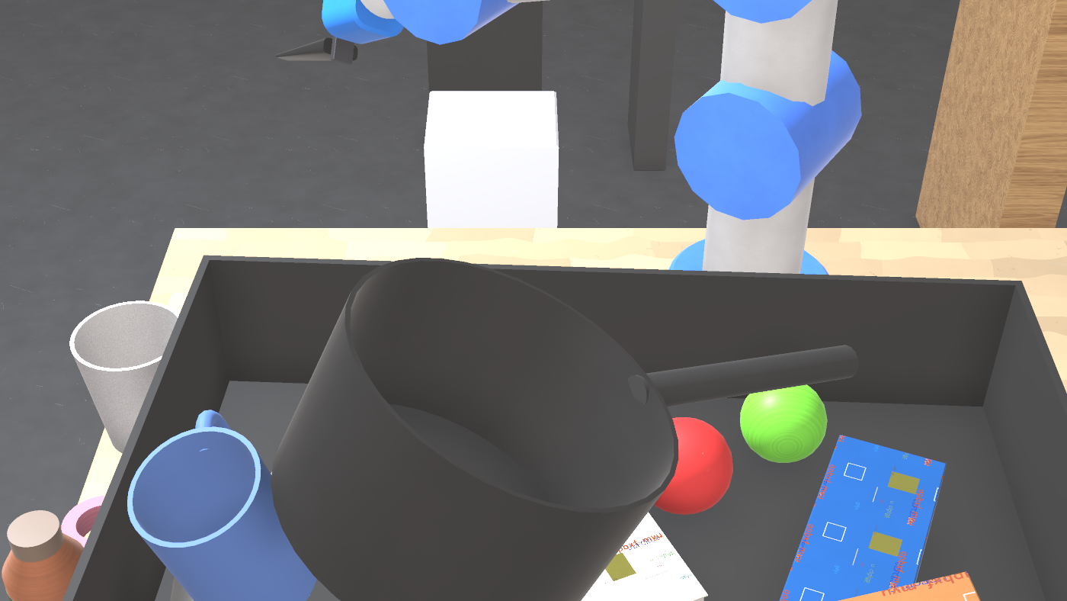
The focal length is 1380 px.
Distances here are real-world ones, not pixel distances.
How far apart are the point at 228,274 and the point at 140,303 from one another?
0.067m

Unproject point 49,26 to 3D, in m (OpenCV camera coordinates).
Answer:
(-1.151, -0.652, 3.284)

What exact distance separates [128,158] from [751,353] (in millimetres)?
2047

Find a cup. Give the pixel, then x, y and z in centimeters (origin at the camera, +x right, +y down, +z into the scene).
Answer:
(121, 348), at (-30.8, 3.6, 103.2)

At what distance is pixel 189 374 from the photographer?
974mm

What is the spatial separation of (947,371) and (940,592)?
33.6cm

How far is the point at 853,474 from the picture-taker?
910 millimetres

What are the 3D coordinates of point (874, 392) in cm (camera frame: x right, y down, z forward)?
(26.3, 7.1, 106.5)

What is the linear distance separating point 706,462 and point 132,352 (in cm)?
43.7

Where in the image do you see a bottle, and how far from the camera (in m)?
(39,558), 0.819 m

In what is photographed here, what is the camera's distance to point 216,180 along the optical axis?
2.743m

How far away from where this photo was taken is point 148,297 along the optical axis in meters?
2.434

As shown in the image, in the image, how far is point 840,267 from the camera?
122.0 cm

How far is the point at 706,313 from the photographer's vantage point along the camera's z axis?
3.366ft

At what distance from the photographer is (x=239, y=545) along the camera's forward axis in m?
0.743

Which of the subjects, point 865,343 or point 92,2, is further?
point 92,2

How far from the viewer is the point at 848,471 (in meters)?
0.912

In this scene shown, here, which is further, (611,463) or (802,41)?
(802,41)
